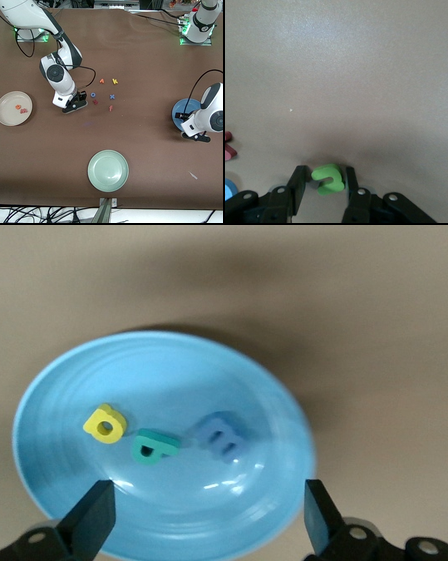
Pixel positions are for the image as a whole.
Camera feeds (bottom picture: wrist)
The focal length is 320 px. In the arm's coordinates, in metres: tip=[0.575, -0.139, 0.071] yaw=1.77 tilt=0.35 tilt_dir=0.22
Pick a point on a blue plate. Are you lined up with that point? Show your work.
Blue plate: pixel (62, 494)
Spot straight below the gripper: (215, 416)
Error right in the image ≈ -0.116 m
Error up in the image ≈ -0.059 m
Image right, in the arm's axes = (cos(yaw), sin(yaw)) = (cos(1.77), sin(1.77)) = (-0.198, 0.980)
Image up, in the arm's axes = (-sin(yaw), cos(yaw)) = (-0.980, -0.198)
Move = error right * image right + error up * image up = -0.116 * (-0.198, 0.980) + (-0.059) * (-0.980, -0.198) = (0.081, -0.102) m
New position = tip + move = (0.575, -0.139) + (0.081, -0.102) = (0.656, -0.241) m
Length of the move = sqrt(0.081^2 + (-0.102)^2) = 0.130 m
Lined up (within 0.02 m)? 0.130 >= 0.02, so no
